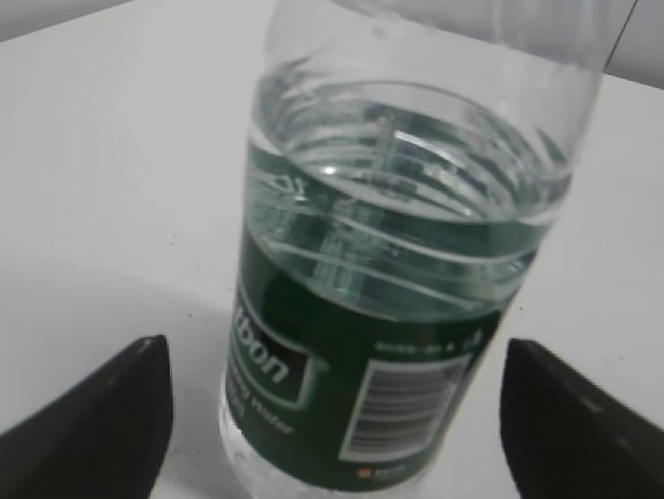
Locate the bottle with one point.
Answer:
[398,280]

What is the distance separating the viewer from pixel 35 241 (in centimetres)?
21.0

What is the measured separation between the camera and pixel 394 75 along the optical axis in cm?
42.5

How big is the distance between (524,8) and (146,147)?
0.445m

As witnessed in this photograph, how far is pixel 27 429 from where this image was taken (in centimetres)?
8.3

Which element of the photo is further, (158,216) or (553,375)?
(158,216)

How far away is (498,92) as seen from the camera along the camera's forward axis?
0.439m

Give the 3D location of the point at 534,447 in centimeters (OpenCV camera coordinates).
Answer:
(3.6, 3.5, 10.4)

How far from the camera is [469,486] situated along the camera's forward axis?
0.164 m

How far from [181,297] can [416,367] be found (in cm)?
11.9

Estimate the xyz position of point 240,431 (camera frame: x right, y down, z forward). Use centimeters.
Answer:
(-2.1, 4.2, 13.3)

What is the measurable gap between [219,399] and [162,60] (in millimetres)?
267

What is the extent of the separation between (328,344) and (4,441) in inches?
2.03

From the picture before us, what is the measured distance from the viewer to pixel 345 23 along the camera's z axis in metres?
0.507

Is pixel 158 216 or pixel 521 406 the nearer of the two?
pixel 521 406

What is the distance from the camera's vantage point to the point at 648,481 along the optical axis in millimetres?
71

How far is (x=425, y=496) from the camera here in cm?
16.0

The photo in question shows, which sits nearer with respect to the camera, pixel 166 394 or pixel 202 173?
pixel 166 394
